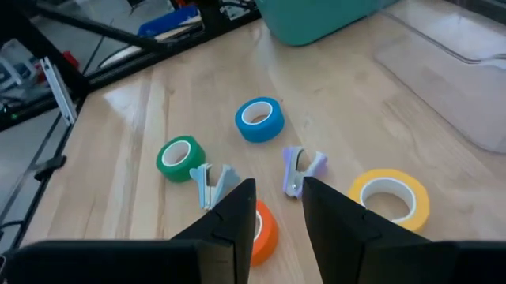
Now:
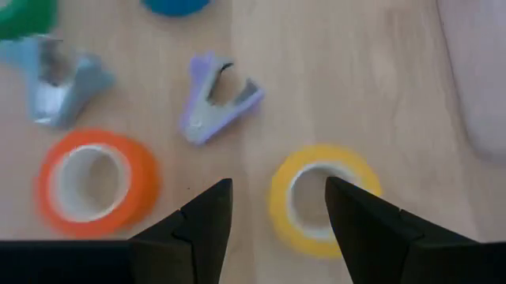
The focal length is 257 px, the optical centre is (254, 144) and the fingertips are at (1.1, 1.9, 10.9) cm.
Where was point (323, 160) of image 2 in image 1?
[375, 178]
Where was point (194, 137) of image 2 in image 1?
[293, 193]
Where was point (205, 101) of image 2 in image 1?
[295, 170]
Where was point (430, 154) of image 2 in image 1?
[455, 162]
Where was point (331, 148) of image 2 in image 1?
[377, 170]
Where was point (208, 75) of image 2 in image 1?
[293, 157]
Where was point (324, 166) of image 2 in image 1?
[378, 182]
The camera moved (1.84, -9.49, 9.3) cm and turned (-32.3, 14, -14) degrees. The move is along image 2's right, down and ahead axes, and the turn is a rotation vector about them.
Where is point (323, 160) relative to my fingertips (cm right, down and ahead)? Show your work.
Same point in image 1: (375, 178)
Lens distortion: small
Without the rotation = (375, 178) rotated by (32.3, -14, 14) degrees = (315, 51)
Disparity in y = 51 - 160 = -109 px
Pixels from centre = 51 - 144 = -93 px
Depth = (focal length * move down - pixels from centre * move ahead) / disparity = (257 * (-9.49) - (-93) * 9.3) / (-109) = (-2438.93 - (-864.9)) / (-109) = -1574.03 / (-109) = 14.4 cm
Right of the camera = (x - centre x) * depth / focal length = (323 - 254) * 14.4 / 257 = 3.9 cm
Down from the camera = (y - centre y) * depth / focal length = (160 - 144) * 14.4 / 257 = 0.9 cm
From the fingertips = (right, down, depth) - fingertips = (3.9, 0.9, 14.4) - (1.1, 1.9, 10.9) = (2.8, -1.0, 3.5) cm
Between the fingers? no
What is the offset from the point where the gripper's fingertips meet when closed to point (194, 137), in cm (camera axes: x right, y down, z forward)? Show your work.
Same point in image 1: (293, 193)
Lens distortion: small
Without the rotation = (293, 193) rotated by (32.3, -14, 14) degrees = (234, 44)
Disparity in y = 44 - 137 = -93 px
Pixels from centre = 44 - 144 = -100 px
Depth = (focal length * move down - pixels from centre * move ahead) / disparity = (257 * (-9.49) - (-100) * 9.3) / (-93) = (-2438.93 - (-930)) / (-93) = -1508.93 / (-93) = 16.2 cm
Right of the camera = (x - centre x) * depth / focal length = (194 - 254) * 16.2 / 257 = -3.8 cm
Down from the camera = (y - centre y) * depth / focal length = (137 - 144) * 16.2 / 257 = -0.4 cm
From the fingertips = (right, down, depth) - fingertips = (-3.8, -0.4, 16.2) - (1.1, 1.9, 10.9) = (-4.9, -2.3, 5.3) cm
Between the fingers? no
